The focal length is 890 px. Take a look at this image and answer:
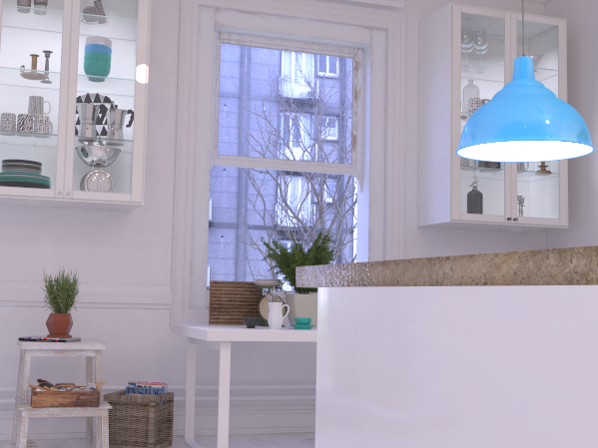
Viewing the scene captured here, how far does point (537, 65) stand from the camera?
548cm

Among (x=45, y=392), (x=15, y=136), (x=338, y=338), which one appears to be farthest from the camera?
(x=15, y=136)

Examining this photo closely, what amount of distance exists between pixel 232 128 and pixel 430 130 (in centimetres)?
122

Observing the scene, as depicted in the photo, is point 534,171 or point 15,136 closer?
point 15,136

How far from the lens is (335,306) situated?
173cm

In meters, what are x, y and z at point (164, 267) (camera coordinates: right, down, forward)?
(-0.76, 0.25, 4.97)

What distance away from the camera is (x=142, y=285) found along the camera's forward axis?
4918 mm

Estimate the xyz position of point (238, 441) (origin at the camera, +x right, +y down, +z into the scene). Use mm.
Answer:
(-327, 1164, 4739)

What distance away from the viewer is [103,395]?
4.39 m

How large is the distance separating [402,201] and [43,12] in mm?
2411

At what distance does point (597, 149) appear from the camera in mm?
5460

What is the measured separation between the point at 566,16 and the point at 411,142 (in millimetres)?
1331

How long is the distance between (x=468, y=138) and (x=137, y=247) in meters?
2.08

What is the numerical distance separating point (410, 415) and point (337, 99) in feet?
14.1

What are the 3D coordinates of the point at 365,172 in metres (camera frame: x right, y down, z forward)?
(0.42, -0.33, 5.56)

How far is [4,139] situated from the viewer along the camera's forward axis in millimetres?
4334

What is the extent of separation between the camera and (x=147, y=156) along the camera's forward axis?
499cm

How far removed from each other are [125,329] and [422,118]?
2243mm

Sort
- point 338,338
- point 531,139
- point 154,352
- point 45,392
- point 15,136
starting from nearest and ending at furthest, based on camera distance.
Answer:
point 338,338
point 531,139
point 45,392
point 15,136
point 154,352

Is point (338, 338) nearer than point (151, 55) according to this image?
Yes

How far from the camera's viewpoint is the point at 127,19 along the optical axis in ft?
15.1

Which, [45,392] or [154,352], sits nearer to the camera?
[45,392]

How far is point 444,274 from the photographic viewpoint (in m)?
1.35
